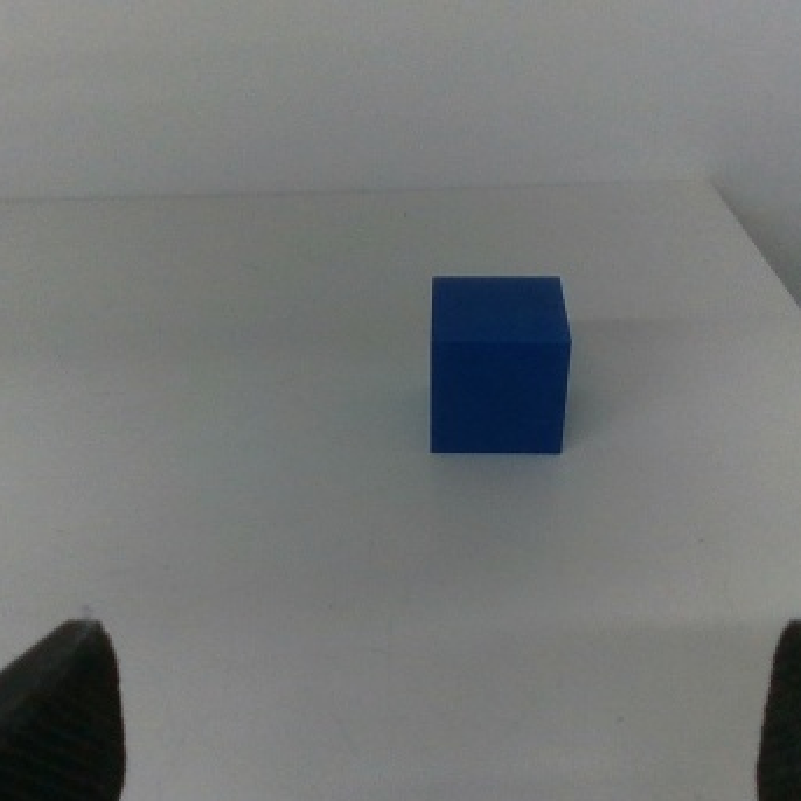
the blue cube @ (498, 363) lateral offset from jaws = 1.3 inches to the right
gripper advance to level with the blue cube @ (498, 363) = 10.0 inches
